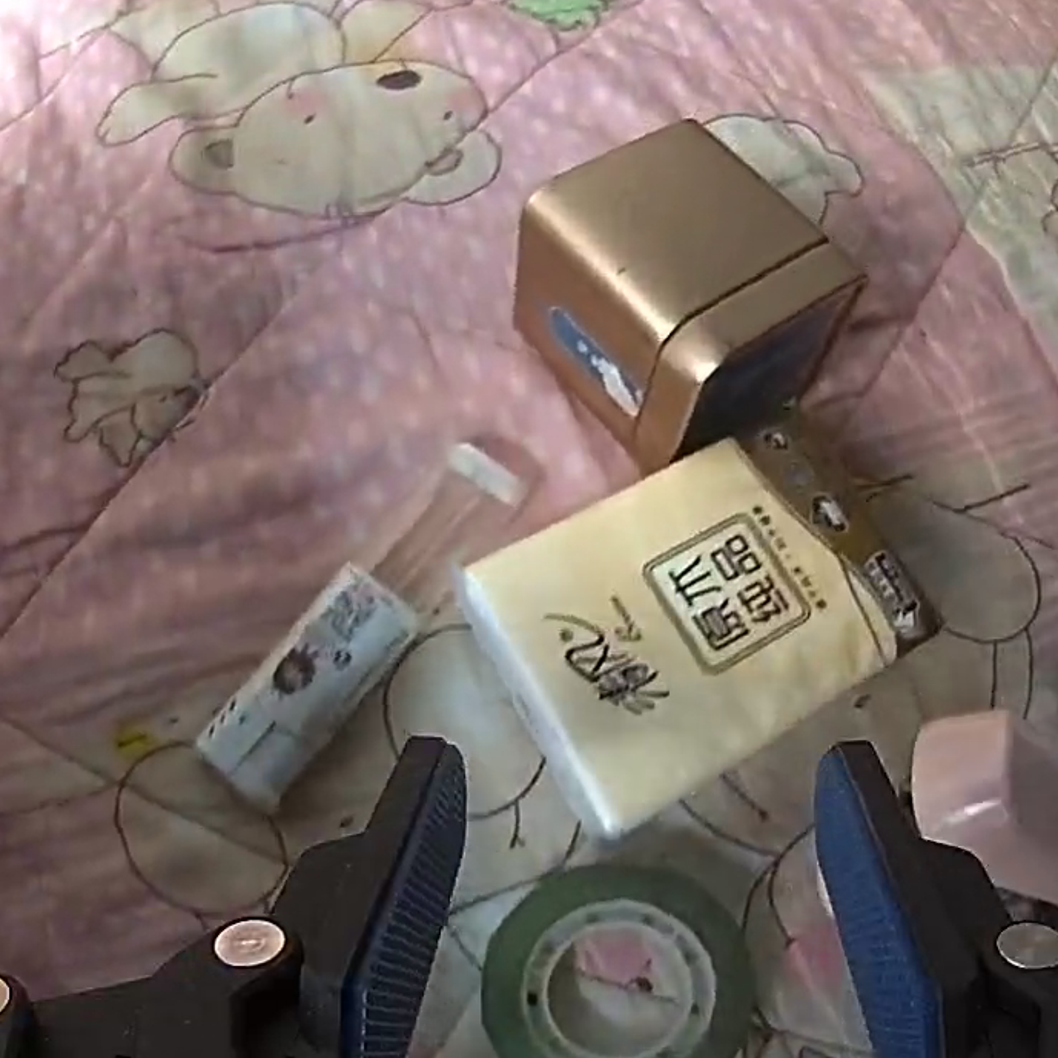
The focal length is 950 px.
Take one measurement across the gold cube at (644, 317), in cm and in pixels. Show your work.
Physical span ≈ 5.9 cm
Edge pixels: (567, 391), (781, 190)
Span in pixels = √((781 - 567)² + (391 - 190)²) = 294 px
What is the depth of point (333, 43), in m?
0.237
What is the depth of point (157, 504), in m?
0.179
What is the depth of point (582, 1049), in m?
0.147
